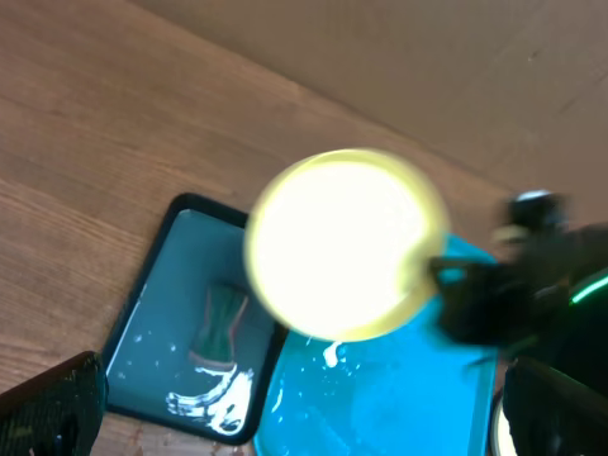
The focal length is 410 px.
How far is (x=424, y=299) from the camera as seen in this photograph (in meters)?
0.424

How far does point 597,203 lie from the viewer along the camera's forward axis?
0.743 metres

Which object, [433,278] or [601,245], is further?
[433,278]

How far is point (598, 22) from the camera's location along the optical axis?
507 millimetres

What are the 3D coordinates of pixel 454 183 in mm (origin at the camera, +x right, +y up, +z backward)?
(273, 82, -746)

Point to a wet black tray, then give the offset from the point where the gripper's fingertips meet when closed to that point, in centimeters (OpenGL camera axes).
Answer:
(157, 310), offset (-17.8, -6.7, -40.5)

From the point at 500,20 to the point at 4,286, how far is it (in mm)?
698

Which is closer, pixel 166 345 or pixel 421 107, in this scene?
pixel 166 345

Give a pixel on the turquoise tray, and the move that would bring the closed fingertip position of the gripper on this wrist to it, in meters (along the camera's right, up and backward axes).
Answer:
[407, 399], offset (0.140, -0.198, -0.457)

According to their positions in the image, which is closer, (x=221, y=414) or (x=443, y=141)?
(x=221, y=414)

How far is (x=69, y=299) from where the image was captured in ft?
1.573

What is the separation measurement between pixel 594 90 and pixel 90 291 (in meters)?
0.727

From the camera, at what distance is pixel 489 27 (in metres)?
0.555

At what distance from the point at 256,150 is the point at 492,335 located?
451 millimetres

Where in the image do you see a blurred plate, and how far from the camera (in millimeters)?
(343,247), 406 millimeters

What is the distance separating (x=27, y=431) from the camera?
69 millimetres

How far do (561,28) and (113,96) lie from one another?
625 millimetres

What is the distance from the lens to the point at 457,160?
30.09 inches

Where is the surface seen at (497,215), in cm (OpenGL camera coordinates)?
(35.2, 2.2, -74.5)

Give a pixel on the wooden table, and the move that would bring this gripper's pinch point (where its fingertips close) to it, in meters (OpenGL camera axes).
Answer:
[1, 190], offset (-0.373, 0.080, -0.411)

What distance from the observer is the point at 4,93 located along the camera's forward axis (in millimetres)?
559
